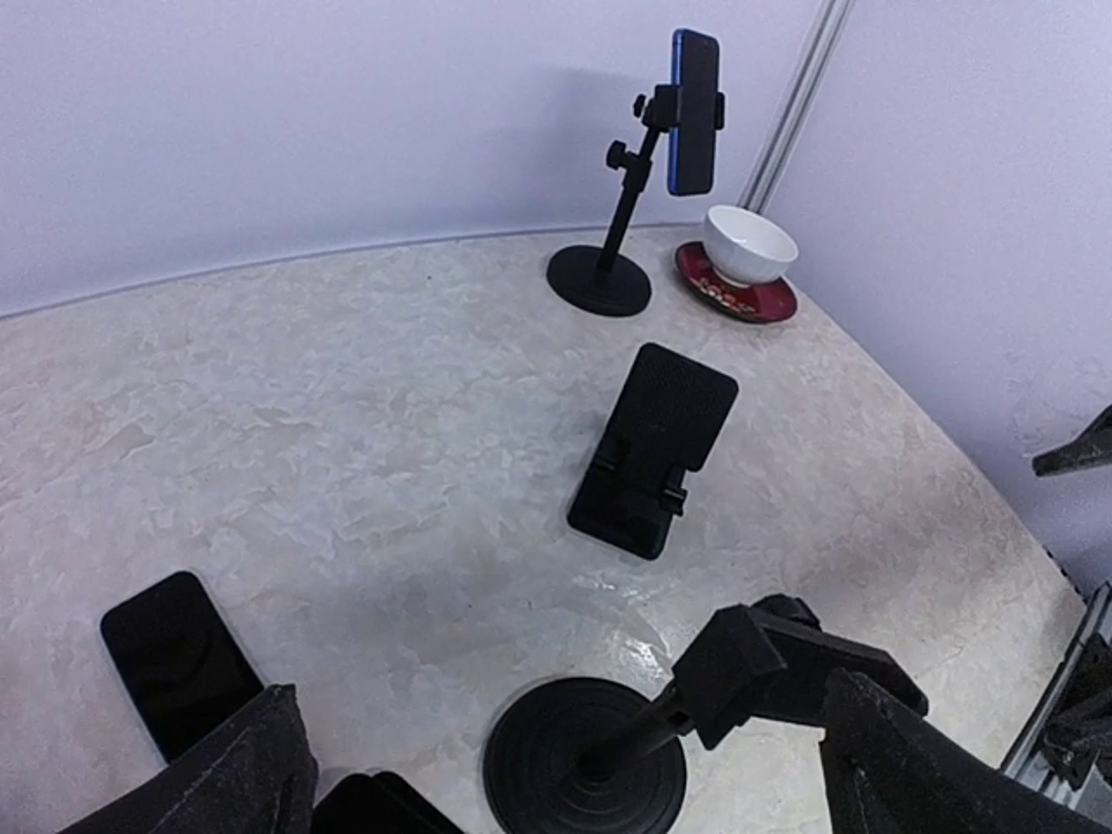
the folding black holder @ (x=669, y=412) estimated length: 5 in
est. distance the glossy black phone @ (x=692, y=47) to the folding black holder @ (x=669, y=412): 12 in
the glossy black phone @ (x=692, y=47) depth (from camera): 17 in
